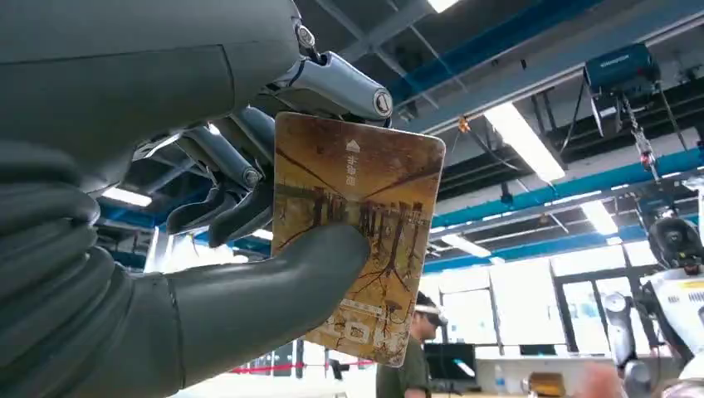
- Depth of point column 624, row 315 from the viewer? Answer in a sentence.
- From where the picture was taken, point column 624, row 315 is about 1.40 m away.
